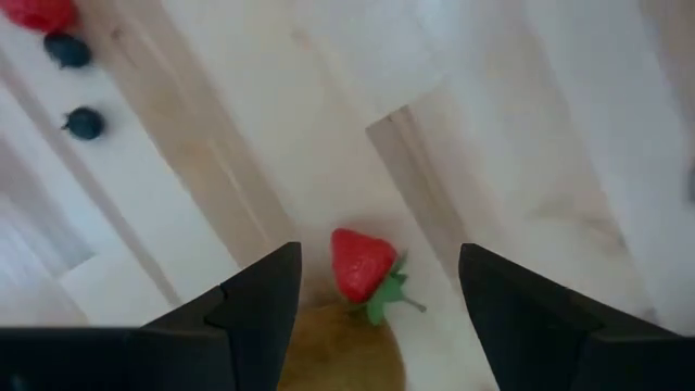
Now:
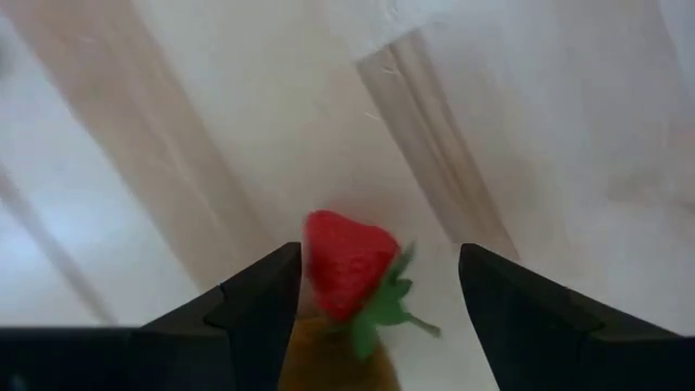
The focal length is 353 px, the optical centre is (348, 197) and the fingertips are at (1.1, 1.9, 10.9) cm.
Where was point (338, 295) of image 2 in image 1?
[356, 285]
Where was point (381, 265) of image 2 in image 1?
[387, 263]
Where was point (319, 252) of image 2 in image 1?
[345, 255]
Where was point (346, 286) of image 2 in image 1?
[365, 277]
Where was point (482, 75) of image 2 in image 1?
[451, 135]
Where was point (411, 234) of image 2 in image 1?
[405, 242]
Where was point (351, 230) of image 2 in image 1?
[365, 241]
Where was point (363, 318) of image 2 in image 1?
[374, 299]
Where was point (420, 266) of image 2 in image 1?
[412, 264]
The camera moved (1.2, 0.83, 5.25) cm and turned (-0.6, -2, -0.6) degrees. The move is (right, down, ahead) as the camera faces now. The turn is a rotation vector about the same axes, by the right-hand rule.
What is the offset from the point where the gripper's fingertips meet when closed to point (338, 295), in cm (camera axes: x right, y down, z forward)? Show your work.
Same point in image 1: (356, 285)
Lens distortion: small
With the camera's turn undone = (356, 285) rotated by (0.6, 2, 0.6) degrees = (367, 281)
Disparity in x = 367 - 338 = 29 px
Pixels from centre = 367 - 348 = 19 px
Depth = (focal length · move right - pixels from centre · move ahead) / disparity = (353 · 1.2 - 19 · 5.25) / 29 = (423.6 - 99.75) / 29 = 323.85 / 29 = 11.2 cm
Right of the camera = (x - centre x) · depth / focal length = (338 - 348) · 11.2 / 353 = -0.3 cm
Down from the camera = (y - centre y) · depth / focal length = (295 - 197) · 11.2 / 353 = 3.1 cm
From the fingertips = (right, down, depth) - fingertips = (-0.3, 3.1, 11.2) - (1.1, 1.9, 10.9) = (-1.4, 1.2, 0.3) cm
Between the fingers? maybe
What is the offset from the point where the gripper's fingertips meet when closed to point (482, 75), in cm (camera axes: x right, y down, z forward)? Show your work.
Same point in image 1: (451, 135)
Lens distortion: small
With the camera's turn undone = (451, 135) rotated by (0.6, 2, 0.6) degrees = (465, 132)
Disparity in y = 132 - 75 = 57 px
Pixels from centre = 132 - 197 = -65 px
Depth = (focal length · move down - pixels from centre · move ahead) / disparity = (353 · 0.83 - (-65) · 5.25) / 57 = (292.99 - (-341.25)) / 57 = 634.24 / 57 = 11.1 cm
Right of the camera = (x - centre x) · depth / focal length = (482 - 348) · 11.1 / 353 = 4.2 cm
Down from the camera = (y - centre y) · depth / focal length = (75 - 197) · 11.1 / 353 = -3.8 cm
From the fingertips = (right, down, depth) - fingertips = (4.2, -3.8, 11.1) - (1.1, 1.9, 10.9) = (3.1, -5.7, 0.2) cm
Between the fingers? no
